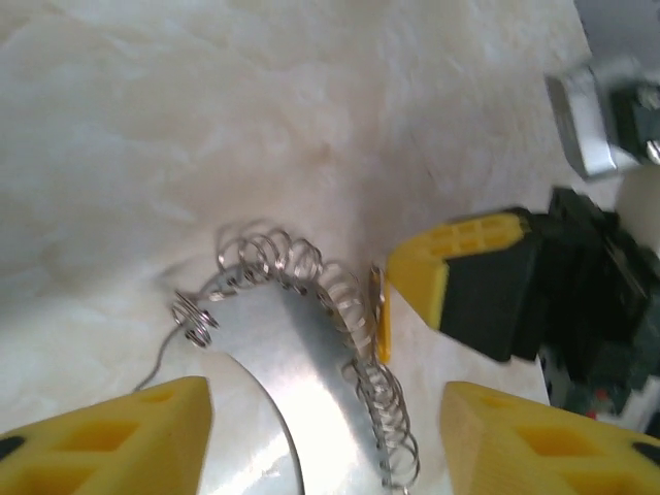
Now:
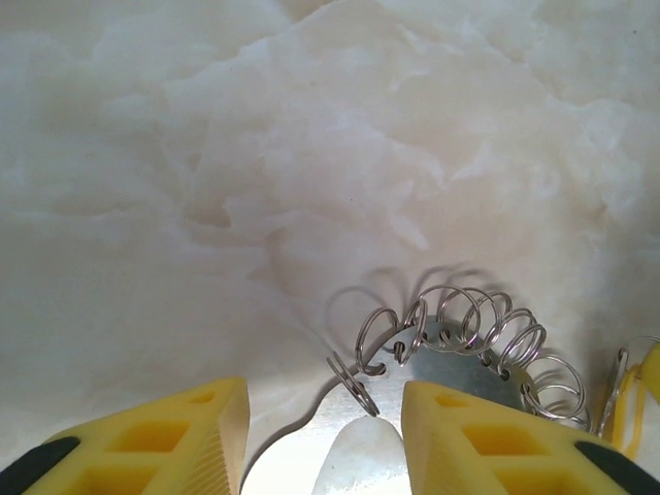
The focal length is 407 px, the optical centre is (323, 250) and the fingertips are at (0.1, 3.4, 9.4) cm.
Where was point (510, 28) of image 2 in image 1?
[209, 18]
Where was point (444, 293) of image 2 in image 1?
[239, 245]
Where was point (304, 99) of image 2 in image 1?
[32, 124]
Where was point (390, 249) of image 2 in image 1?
[162, 229]
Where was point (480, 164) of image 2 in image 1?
[217, 139]
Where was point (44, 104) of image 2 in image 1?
out of view
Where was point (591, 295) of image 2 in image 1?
[336, 214]
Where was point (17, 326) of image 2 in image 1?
out of view
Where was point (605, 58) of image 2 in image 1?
[294, 28]
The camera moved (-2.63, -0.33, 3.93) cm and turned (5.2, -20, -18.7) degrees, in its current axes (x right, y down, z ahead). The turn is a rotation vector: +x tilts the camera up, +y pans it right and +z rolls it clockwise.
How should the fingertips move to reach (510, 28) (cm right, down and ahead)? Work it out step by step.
Match in image 1: (209, 18)
Lens distortion: small
With the camera's turn undone = (209, 18) rotated by (-5.2, 20, 18.7) degrees = (424, 65)
Shift in x = 424 − 510 = -86 px
Pixels from centre = 424 − 323 = 101 px
Depth = (focal length × move right − pixels from centre × move ahead) / shift = (407 × (-2.63) − 101 × 3.93) / (-86) = (-1070.41 − 396.93) / (-86) = -1467.34 / (-86) = 17.1 cm
Right of the camera ≈ 8.0 cm
Down from the camera ≈ -9.5 cm
From the fingertips = (right, down, depth) − fingertips = (8.0, -9.5, 17.1) − (0.1, 3.4, 9.4) = (7.9, -12.9, 7.7) cm
Would closing now pinch that exact spot? no
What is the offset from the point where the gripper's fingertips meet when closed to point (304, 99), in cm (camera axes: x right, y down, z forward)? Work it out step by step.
Match in image 1: (32, 124)
Lens distortion: small
With the camera's turn undone = (32, 124) rotated by (-5.2, 20, 18.7) degrees = (251, 127)
Shift in x = 251 − 304 = -53 px
Pixels from centre = 251 − 323 = -72 px
Depth = (focal length × move right − pixels from centre × move ahead) / shift = (407 × (-2.63) − (-72) × 3.93) / (-53) = (-1070.41 − (-282.96)) / (-53) = -787.45 / (-53) = 14.9 cm
Right of the camera = (x − centre x) × depth / focal length = (304 − 323) × 14.9 / 407 = -0.7 cm
Down from the camera = (y − centre y) × depth / focal length = (99 − 250) × 14.9 / 407 = -5.5 cm
From the fingertips = (right, down, depth) − fingertips = (-0.7, -5.5, 14.9) − (0.1, 3.4, 9.4) = (-0.8, -8.9, 5.5) cm
Would closing now pinch that exact spot? no
